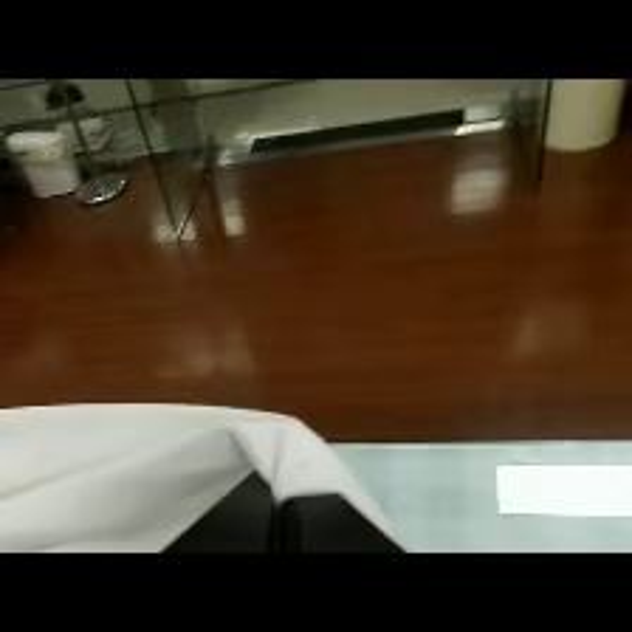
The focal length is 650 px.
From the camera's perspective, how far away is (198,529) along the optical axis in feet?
0.469
